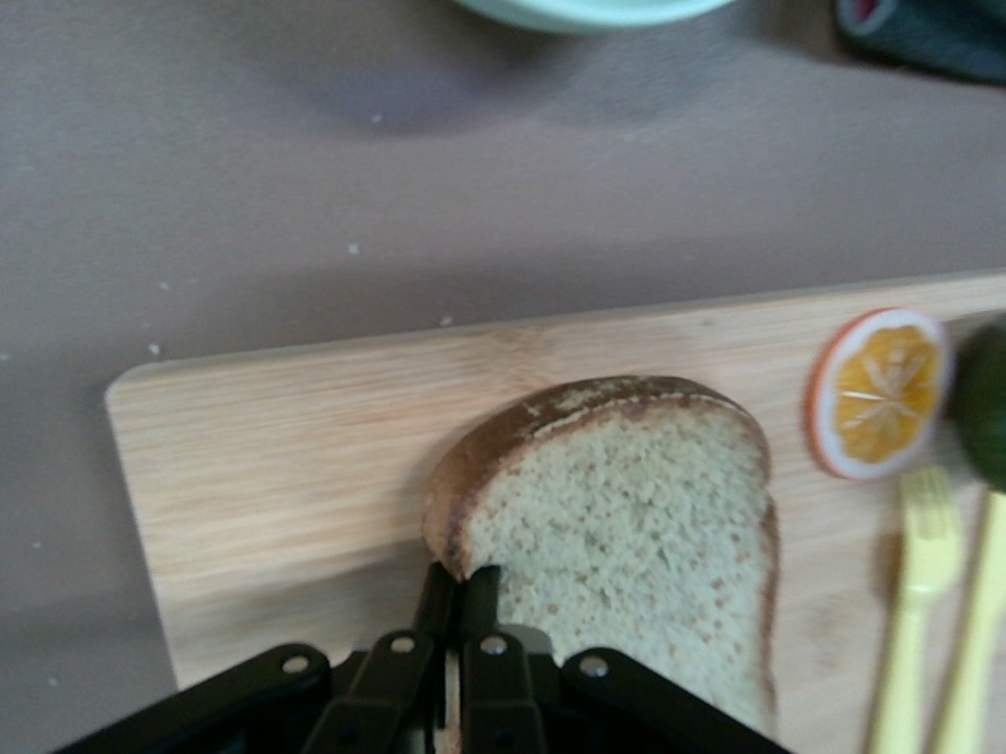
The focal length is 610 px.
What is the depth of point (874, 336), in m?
0.19
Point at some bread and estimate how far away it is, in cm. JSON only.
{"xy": [616, 498], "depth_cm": 16.1}
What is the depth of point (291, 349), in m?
0.16
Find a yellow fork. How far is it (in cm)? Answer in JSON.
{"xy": [934, 541], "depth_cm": 21.5}
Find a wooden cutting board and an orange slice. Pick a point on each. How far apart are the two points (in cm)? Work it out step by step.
Wooden cutting board: pixel (277, 467), depth: about 15.3 cm
Orange slice: pixel (885, 369), depth: about 19.6 cm
Gap across the image: about 18.3 cm
Depth gap = 19.6 - 15.3 = 4.3 cm
Total distance = sqrt(gap across the image^2 + depth gap^2) = sqrt(18.3^2 + 4.3^2) = 18.8 cm
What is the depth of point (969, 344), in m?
0.20
